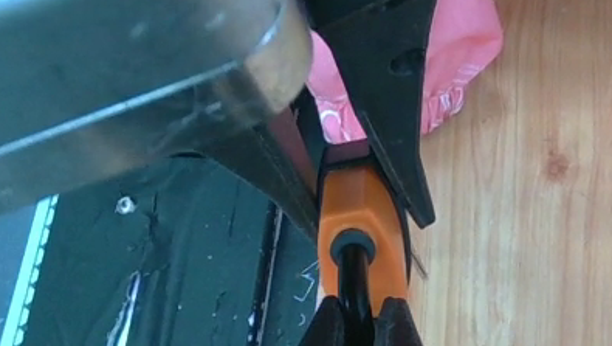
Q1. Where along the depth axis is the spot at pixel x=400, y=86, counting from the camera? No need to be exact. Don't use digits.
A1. Fourteen centimetres.

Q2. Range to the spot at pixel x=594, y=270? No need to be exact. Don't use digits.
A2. Thirty centimetres.

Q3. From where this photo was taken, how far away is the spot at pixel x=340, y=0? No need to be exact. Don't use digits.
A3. Ten centimetres.

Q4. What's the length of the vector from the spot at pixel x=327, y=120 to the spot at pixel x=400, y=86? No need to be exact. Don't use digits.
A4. Twenty centimetres.

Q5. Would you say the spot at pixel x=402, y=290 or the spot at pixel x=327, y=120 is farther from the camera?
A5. The spot at pixel x=327, y=120.

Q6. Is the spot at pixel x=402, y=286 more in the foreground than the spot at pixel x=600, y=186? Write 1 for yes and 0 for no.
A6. 1

